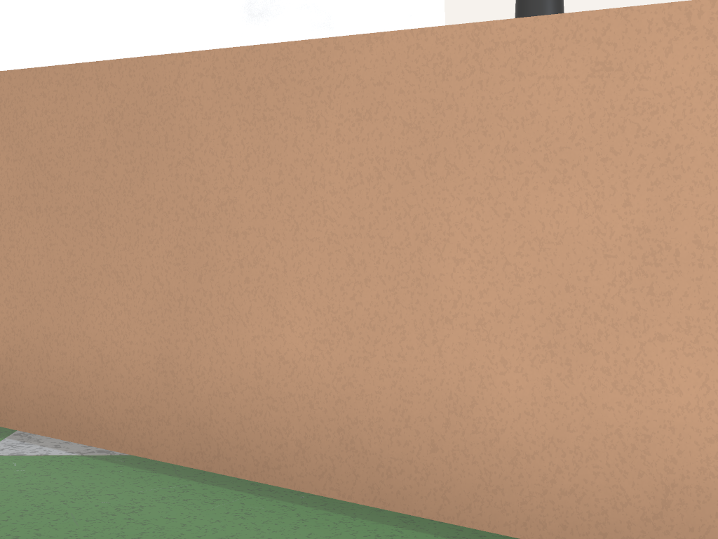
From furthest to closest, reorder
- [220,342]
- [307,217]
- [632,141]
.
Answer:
[220,342]
[307,217]
[632,141]

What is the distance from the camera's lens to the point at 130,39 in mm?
1174

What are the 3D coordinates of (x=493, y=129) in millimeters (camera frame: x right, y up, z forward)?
(31, 32, 355)

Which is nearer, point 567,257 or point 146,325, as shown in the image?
point 567,257

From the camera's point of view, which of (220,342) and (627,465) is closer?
(627,465)

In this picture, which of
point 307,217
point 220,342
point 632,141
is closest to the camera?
point 632,141

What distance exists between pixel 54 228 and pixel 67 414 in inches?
2.35

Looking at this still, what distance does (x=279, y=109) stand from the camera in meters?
0.409

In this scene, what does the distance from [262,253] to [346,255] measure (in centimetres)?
3.3

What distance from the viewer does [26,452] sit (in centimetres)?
47.4

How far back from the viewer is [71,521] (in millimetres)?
381

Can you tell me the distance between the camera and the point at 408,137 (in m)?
0.375

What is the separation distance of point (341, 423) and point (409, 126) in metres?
0.080

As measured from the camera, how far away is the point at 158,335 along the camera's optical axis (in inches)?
17.86

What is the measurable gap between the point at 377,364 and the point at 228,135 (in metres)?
0.083

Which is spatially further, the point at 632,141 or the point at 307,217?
the point at 307,217

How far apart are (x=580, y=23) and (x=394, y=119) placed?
6.1cm

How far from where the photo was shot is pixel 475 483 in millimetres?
365

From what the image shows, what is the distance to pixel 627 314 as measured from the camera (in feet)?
1.085

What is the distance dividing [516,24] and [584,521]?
0.113 m

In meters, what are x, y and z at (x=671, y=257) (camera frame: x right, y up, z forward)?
(0.066, 0.002, 0.322)

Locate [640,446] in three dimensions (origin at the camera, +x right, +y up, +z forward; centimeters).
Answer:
(6.1, -3.8, 33.0)

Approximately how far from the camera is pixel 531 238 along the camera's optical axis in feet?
1.143
